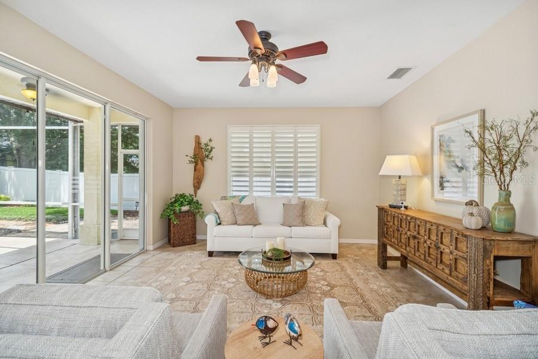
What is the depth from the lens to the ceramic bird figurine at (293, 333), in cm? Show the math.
Opposite edges: (292, 315), (293, 347)
True size parallel to the image plane ≈ 15.6 cm
Size in the image = √((293 − 292)² + (347 − 315)²) = 32 px
Focal length ≈ 220 px
Distance from the camera = focal length × true size ÷ size in the image = 220 × 15.6 ÷ 32 = 107.2 cm
